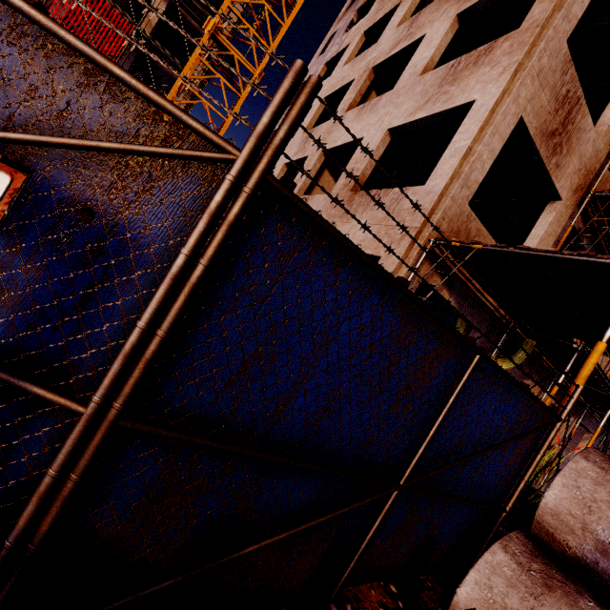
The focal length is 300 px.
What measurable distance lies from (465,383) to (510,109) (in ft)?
22.1

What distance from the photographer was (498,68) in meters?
6.58

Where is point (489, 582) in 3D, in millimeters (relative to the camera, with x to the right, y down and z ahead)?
(1535, 2313, 2539)

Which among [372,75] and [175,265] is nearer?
[175,265]

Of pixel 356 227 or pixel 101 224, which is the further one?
pixel 356 227

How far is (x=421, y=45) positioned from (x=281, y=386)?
12818 mm

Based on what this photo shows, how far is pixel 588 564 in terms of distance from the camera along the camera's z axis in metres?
2.64

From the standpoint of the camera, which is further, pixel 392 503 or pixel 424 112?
pixel 424 112

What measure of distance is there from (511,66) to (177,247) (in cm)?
839

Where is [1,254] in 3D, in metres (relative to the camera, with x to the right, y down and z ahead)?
(-1.11, -0.19, 1.12)

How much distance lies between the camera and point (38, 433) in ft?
3.87

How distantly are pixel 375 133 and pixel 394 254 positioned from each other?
962 cm

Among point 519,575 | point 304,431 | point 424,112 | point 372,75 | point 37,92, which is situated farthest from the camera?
point 372,75

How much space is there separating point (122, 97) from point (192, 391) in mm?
1188

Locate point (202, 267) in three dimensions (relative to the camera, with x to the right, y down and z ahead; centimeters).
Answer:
(-39, -14, 116)

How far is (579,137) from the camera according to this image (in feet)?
24.6

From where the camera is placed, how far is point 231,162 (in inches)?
45.1

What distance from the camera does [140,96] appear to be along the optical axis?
108cm

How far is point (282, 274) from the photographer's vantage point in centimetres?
140

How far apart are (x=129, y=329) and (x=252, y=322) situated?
50cm

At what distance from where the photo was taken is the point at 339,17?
2253cm

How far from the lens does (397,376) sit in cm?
195

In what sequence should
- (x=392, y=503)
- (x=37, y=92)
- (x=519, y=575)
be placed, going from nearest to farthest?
(x=37, y=92)
(x=392, y=503)
(x=519, y=575)
